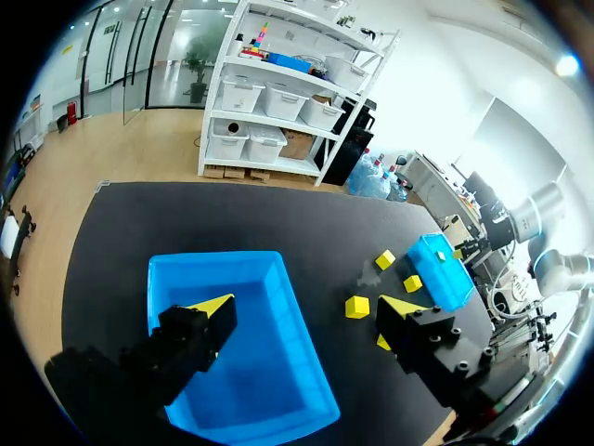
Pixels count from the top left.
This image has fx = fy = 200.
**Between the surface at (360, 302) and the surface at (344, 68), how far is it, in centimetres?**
Somewhere around 151.4 centimetres.

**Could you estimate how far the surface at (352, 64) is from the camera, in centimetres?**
That's 103.8 centimetres.

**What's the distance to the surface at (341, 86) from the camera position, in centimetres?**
That's 120.1 centimetres.

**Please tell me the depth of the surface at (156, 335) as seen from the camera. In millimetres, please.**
Maybe 53 millimetres.

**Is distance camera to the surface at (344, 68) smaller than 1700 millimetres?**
yes

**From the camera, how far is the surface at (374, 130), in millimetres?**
Maybe 2126 millimetres.

